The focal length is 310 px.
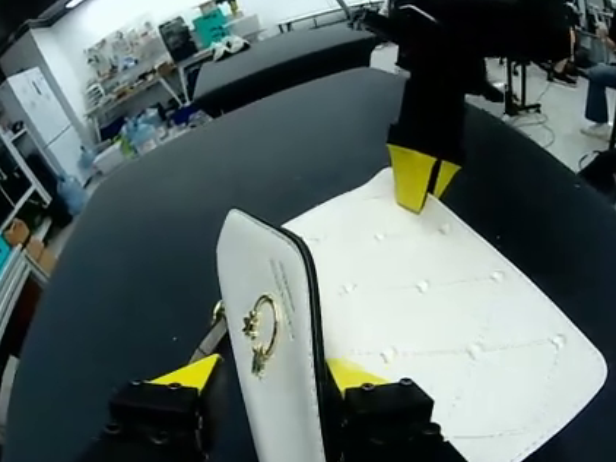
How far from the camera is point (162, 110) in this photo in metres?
3.785

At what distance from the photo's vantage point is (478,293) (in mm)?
130

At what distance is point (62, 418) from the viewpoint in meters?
0.173

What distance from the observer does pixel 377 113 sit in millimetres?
416

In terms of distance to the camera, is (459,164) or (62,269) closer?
(459,164)

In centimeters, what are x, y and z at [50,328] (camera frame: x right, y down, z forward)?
(-31.9, 11.8, 27.2)

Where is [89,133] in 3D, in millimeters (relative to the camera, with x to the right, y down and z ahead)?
(-3124, -1497, 3537)

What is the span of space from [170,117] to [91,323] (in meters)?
4.159

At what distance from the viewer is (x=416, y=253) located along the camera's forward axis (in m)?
0.164

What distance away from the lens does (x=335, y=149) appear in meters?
0.368

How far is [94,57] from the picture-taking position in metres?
3.442

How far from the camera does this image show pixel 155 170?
0.516 metres

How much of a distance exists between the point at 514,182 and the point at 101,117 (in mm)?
5021

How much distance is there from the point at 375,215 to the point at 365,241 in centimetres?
2.2

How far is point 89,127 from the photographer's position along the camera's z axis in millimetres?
3561

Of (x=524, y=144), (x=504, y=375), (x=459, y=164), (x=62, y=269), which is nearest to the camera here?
(x=504, y=375)

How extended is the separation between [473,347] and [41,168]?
416.2cm

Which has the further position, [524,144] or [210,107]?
[210,107]

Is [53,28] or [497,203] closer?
[497,203]

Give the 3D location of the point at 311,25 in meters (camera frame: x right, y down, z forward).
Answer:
(0.155, -3.215, 4.082)

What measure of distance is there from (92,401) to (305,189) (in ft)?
0.957

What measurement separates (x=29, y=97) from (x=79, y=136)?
1088 millimetres

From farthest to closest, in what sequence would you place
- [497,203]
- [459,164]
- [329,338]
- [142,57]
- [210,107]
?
[142,57] > [210,107] > [497,203] > [459,164] > [329,338]
